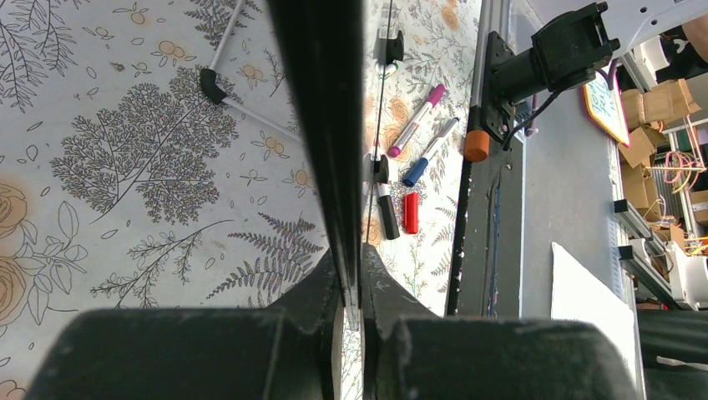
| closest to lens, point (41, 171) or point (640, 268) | point (41, 171) |
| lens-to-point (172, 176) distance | 23.3 centimetres |
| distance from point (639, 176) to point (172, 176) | 379.6 centimetres |
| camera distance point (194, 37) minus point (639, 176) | -277.3 centimetres |
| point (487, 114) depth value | 49.1 centimetres |
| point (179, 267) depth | 22.4 centimetres |
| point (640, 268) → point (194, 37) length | 90.2 centimetres |
